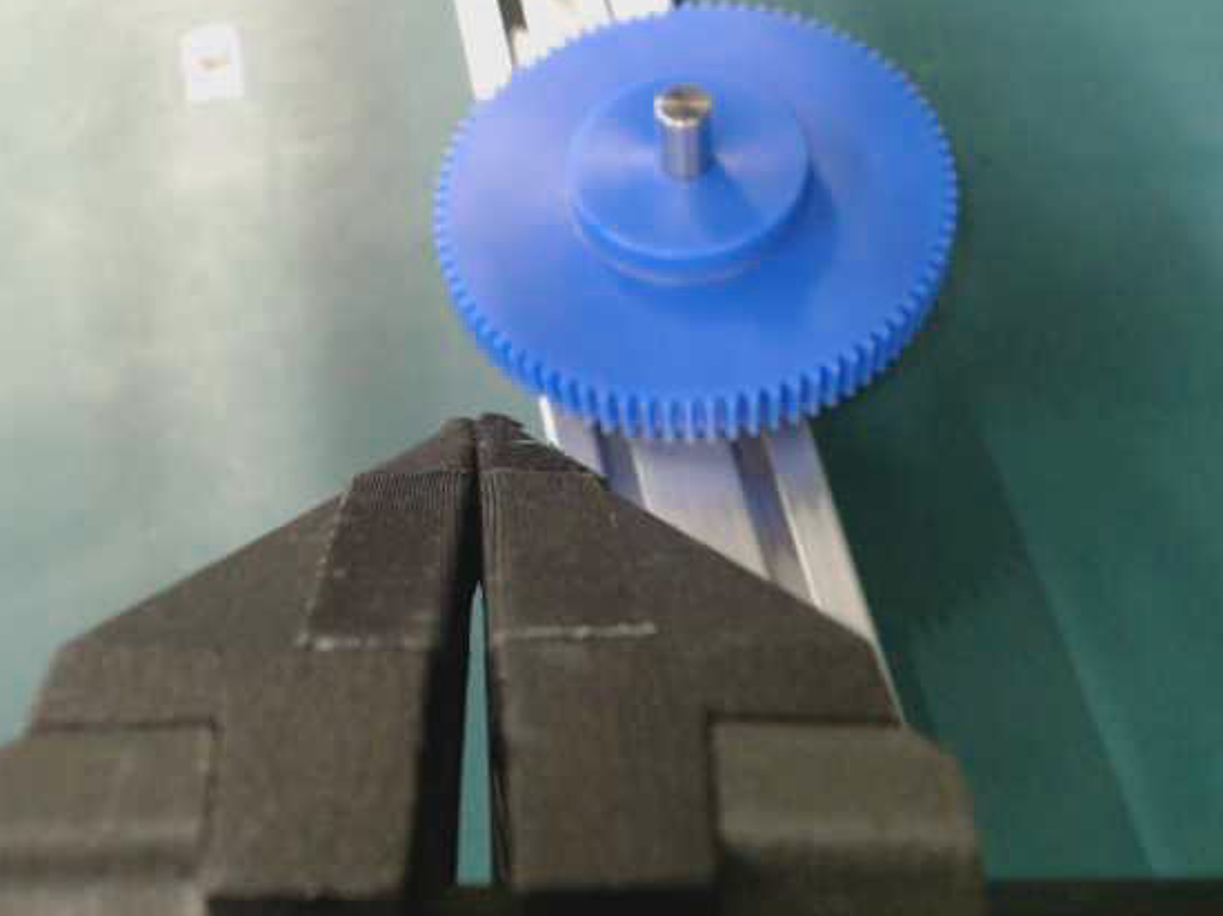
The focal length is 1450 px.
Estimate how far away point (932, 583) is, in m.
0.326
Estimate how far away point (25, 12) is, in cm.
47.8
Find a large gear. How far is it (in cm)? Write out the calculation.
Pixel: (726, 301)
Edge pixels: (436, 221), (955, 221)
Size in pixels = 955 - 436 = 519 px
Actual size ~ 11.6 cm
Distance = focal length * actual size / size in pixels = 1450 * 11.6 / 519 = 32.4 cm
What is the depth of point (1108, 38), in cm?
39.8
